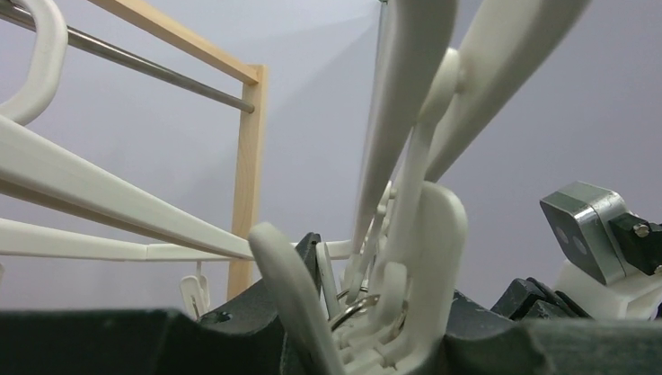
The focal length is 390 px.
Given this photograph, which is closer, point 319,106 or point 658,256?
point 658,256

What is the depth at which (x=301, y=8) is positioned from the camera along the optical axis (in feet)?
2.487

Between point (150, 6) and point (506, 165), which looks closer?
point (150, 6)

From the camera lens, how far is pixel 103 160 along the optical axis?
501mm

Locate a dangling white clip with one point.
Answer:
[398,275]

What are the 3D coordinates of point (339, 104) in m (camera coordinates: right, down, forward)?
(0.019, -0.181, 0.856)

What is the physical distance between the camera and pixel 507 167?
0.781m

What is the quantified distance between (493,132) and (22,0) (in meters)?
0.780

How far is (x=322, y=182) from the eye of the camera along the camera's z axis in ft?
2.713

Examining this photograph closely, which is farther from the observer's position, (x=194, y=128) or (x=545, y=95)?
(x=545, y=95)

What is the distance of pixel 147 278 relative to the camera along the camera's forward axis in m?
0.550

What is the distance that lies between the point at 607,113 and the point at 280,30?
61.3cm

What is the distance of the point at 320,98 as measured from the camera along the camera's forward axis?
81.0cm

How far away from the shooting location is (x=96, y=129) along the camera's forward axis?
49.3 cm

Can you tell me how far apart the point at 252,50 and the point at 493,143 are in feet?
1.678

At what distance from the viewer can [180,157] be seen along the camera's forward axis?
577 mm

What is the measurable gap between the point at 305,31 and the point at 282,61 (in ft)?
0.315

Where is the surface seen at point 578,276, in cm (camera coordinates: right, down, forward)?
(13.1, 4.7, 19.6)
